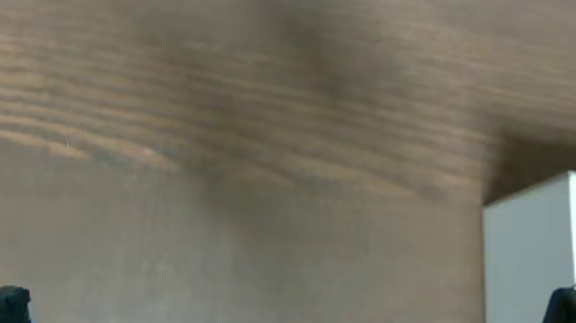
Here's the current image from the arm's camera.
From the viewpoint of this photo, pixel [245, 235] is 13.6 inches away.
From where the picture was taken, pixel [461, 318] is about 13.6 inches away.
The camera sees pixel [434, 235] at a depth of 14.1 inches.
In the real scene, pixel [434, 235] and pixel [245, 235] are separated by 4.9 inches, point to point.
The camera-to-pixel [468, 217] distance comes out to 14.3 inches.
